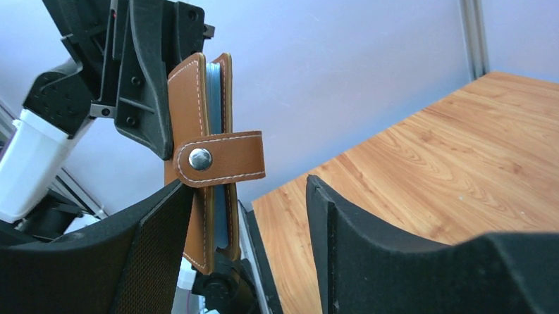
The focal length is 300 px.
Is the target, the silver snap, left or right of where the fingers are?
Left for the silver snap.
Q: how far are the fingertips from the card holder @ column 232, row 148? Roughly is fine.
Approximately 3 cm.
